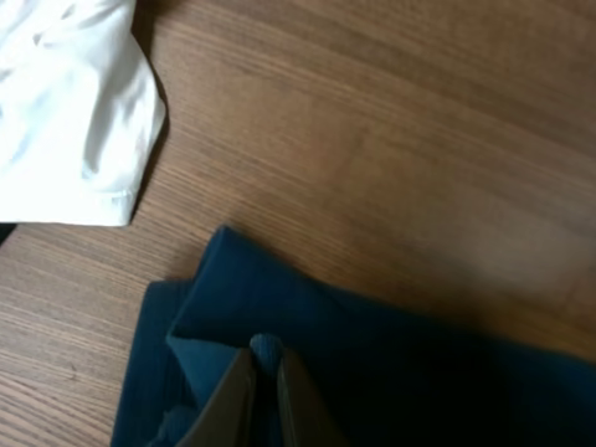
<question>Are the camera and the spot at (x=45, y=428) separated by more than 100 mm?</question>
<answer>yes</answer>
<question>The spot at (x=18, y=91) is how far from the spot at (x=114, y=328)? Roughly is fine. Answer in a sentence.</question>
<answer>It comes to 135 mm.</answer>
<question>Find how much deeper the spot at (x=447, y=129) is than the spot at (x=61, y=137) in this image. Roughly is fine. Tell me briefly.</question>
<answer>53 mm, approximately.</answer>
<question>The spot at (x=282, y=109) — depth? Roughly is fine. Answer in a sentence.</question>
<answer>The depth is 221 mm.</answer>
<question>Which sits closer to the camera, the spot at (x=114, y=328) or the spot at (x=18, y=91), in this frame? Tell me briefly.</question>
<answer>The spot at (x=18, y=91), it seems.</answer>
